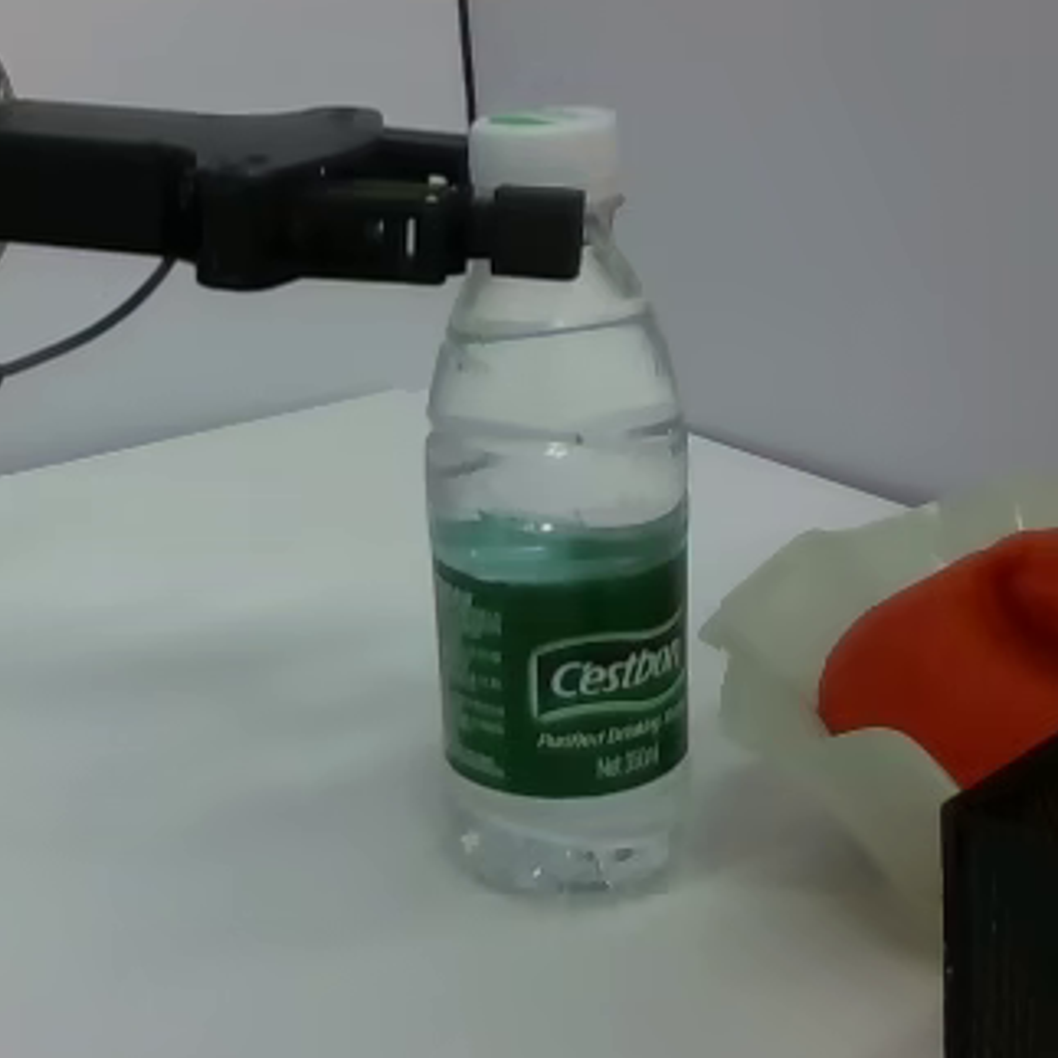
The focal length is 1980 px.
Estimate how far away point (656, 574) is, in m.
0.447
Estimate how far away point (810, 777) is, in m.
0.435
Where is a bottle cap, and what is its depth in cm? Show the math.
Position in the image: (568, 149)
Opposite edges: (474, 163), (618, 153)
Apparent size = √((618 - 474)² + (163 - 153)²) = 144 px
Real size ≈ 3.0 cm
Depth = focal length × real size / apparent size = 1980 × 3.0 / 144 = 41.2 cm
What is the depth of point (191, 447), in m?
0.903
